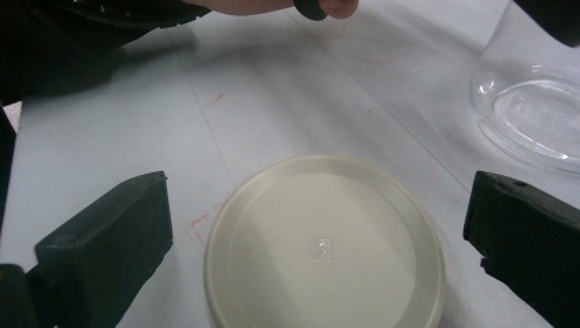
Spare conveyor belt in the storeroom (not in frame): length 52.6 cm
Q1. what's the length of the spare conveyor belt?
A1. The spare conveyor belt is 52.6 cm long.

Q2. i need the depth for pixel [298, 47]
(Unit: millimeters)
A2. About 207 millimetres

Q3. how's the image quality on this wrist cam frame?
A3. It's a bit soft and grainy, with fairly dull lighting.

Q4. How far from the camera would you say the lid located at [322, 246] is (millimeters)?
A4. About 103 millimetres

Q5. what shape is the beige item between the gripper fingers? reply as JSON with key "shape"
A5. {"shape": "round"}

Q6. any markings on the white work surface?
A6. Yes, there are some faint reddish marks and thin straight lines on it.

